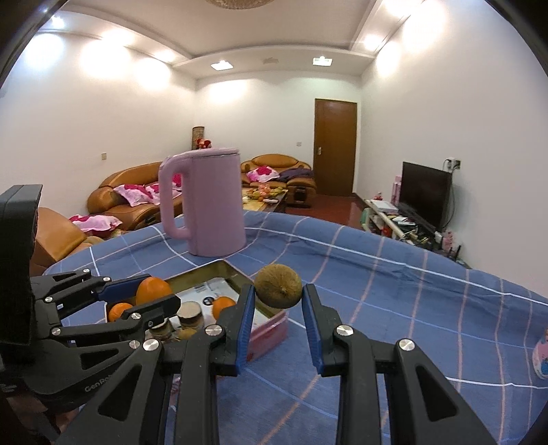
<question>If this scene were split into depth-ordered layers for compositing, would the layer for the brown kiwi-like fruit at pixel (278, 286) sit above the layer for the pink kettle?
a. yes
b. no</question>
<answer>a</answer>
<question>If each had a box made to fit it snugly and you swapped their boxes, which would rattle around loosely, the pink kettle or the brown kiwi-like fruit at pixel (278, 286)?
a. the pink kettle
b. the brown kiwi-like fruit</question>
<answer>b</answer>
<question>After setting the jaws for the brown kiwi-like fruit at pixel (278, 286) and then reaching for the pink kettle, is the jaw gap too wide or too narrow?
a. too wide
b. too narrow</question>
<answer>b</answer>
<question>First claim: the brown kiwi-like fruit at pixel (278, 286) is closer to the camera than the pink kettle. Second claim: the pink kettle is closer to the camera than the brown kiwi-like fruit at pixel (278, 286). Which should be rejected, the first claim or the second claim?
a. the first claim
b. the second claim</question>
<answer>b</answer>
